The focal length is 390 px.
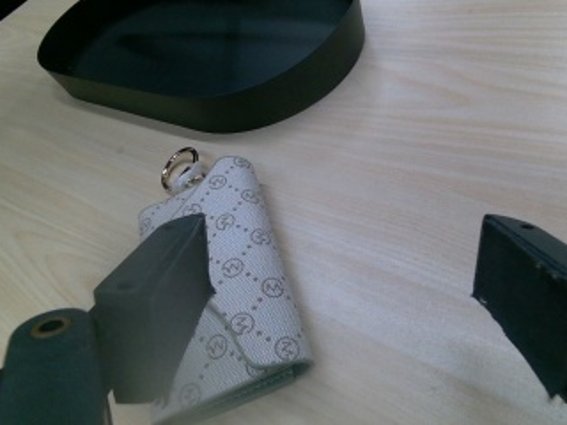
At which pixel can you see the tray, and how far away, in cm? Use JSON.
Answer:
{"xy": [305, 75], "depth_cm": 21.5}

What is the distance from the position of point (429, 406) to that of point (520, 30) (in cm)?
20.5

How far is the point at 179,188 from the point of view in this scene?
216 mm

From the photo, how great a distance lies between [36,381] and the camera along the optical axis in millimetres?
53

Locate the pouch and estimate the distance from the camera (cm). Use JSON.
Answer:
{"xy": [243, 293], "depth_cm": 14.5}

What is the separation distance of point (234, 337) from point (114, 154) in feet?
0.607

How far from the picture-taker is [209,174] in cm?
18.7

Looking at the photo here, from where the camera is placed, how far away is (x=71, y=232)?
9.40 inches

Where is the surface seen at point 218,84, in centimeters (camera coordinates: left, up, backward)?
(4.5, 9.0, -27.3)

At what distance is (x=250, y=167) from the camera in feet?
0.646

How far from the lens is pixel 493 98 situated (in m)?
0.188

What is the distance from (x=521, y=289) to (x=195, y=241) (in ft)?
0.235

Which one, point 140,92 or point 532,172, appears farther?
point 140,92

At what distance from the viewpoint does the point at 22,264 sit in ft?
0.778

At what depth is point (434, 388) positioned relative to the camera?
0.130 metres

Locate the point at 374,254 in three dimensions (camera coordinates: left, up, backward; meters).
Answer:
(-0.040, -0.018, -0.165)

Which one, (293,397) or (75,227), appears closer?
(293,397)

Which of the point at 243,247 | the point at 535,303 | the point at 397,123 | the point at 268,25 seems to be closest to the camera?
the point at 535,303

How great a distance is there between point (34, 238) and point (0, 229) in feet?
0.120
